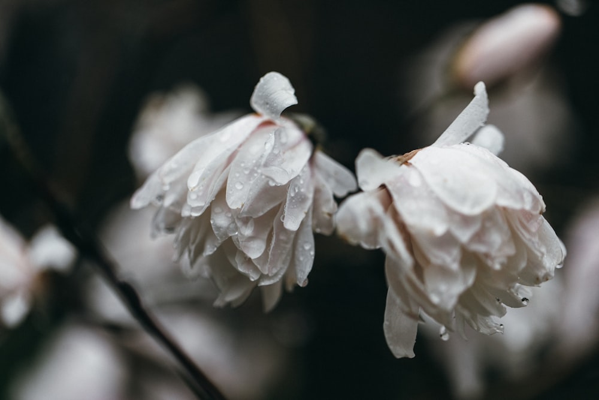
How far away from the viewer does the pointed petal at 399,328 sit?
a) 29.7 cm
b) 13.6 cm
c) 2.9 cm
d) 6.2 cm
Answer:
a
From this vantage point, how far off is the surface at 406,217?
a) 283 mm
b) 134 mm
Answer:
a
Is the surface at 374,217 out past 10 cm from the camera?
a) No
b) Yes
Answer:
b
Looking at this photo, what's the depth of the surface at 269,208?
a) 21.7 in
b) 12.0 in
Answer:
b
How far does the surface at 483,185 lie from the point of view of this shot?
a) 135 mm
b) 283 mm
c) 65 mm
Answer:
b
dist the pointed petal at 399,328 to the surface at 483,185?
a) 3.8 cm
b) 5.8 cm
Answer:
b
